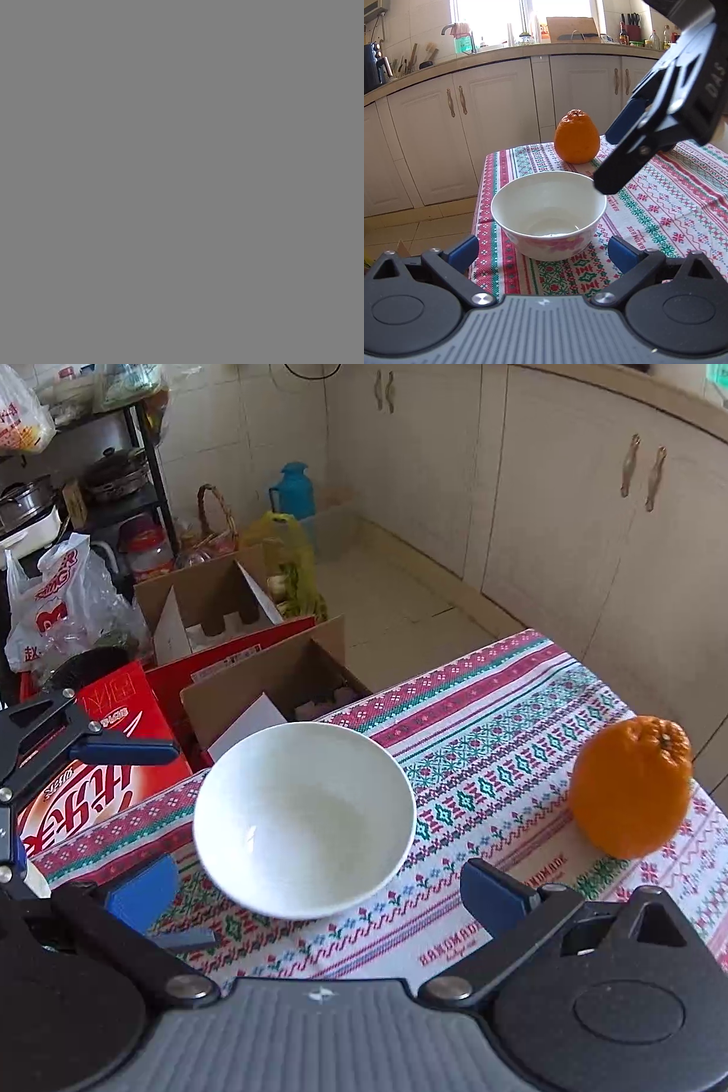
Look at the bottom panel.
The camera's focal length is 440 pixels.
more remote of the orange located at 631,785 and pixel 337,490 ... pixel 337,490
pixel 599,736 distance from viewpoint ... 23.2 centimeters
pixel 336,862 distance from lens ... 22.9 centimeters
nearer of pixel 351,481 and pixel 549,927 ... pixel 549,927
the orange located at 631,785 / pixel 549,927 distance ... 16.9 centimeters
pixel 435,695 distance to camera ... 32.6 centimeters
